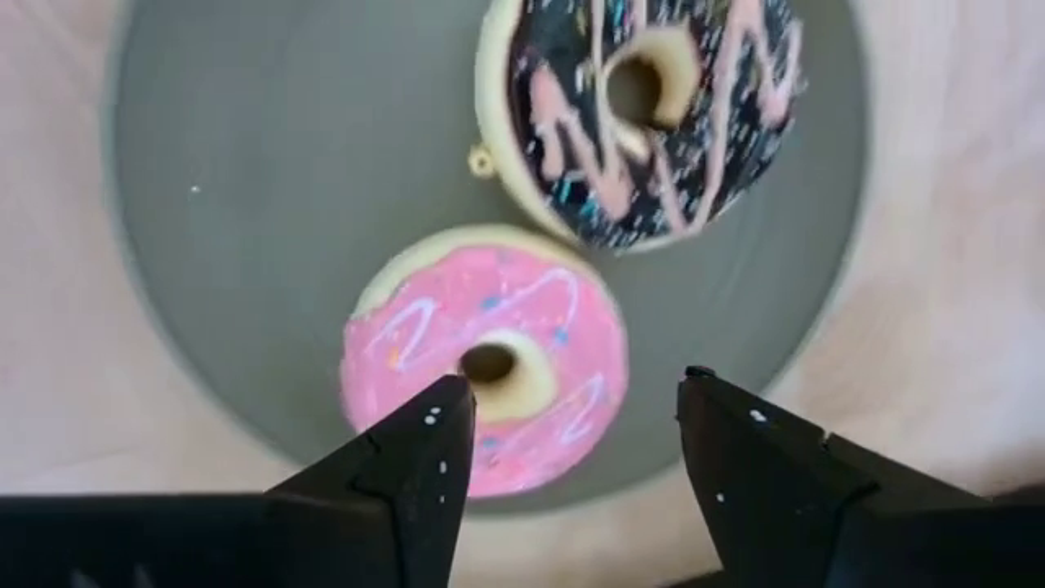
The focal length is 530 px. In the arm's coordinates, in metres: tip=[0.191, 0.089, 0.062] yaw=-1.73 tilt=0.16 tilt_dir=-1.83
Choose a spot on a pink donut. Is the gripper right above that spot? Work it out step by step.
Pink donut: pixel (495, 286)
Where the gripper would land: (547, 328)
Offset right in the image: about -0.013 m
Offset up in the image: about 0.013 m
Image right, in the arm's axes = (cos(yaw), sin(yaw)) = (cos(-1.73), sin(-1.73)) = (-0.159, -0.987)
Image up, in the arm's axes = (-sin(yaw), cos(yaw)) = (0.987, -0.159)
Move = offset right * image right + offset up * image up = -0.013 * (-0.159, -0.987) + 0.013 * (0.987, -0.159) = (0.015, 0.011) m
New position = tip + move = (0.191, 0.089) + (0.015, 0.011) = (0.206, 0.100) m
Length of the move = sqrt(0.015^2 + 0.011^2) = 0.019 m
Lined up (within 0.02 m)? 0.019 < 0.02, so yes
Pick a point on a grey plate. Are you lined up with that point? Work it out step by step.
Grey plate: pixel (296, 133)
Where the gripper would land: (547, 328)
Offset right in the image: about -0.063 m
Offset up in the image: about 0.047 m
Image right, in the arm's axes = (cos(yaw), sin(yaw)) = (cos(-1.73), sin(-1.73)) = (-0.159, -0.987)
Image up, in the arm's axes = (-sin(yaw), cos(yaw)) = (0.987, -0.159)
Move = offset right * image right + offset up * image up = -0.063 * (-0.159, -0.987) + 0.047 * (0.987, -0.159) = (0.056, 0.055) m
New position = tip + move = (0.191, 0.089) + (0.056, 0.055) = (0.247, 0.144) m
Length of the move = sqrt(0.056^2 + 0.055^2) = 0.078 m
Lined up (within 0.02 m)? 0.078 >= 0.02, so no
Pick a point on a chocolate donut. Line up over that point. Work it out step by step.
Chocolate donut: pixel (626, 185)
Where the gripper would land: (547, 328)
Offset right in the image: about 0.021 m
Offset up in the image: about 0.035 m
Image right, in the arm's axes = (cos(yaw), sin(yaw)) = (cos(-1.73), sin(-1.73)) = (-0.159, -0.987)
Image up, in the arm's axes = (-sin(yaw), cos(yaw)) = (0.987, -0.159)
Move = offset right * image right + offset up * image up = 0.021 * (-0.159, -0.987) + 0.035 * (0.987, -0.159) = (0.031, -0.026) m
New position = tip + move = (0.191, 0.089) + (0.031, -0.026) = (0.222, 0.063) m
Length of the move = sqrt(0.031^2 + (-0.026)^2) = 0.040 m
Lined up already (within 0.02 m)? 0.040 >= 0.02, so no
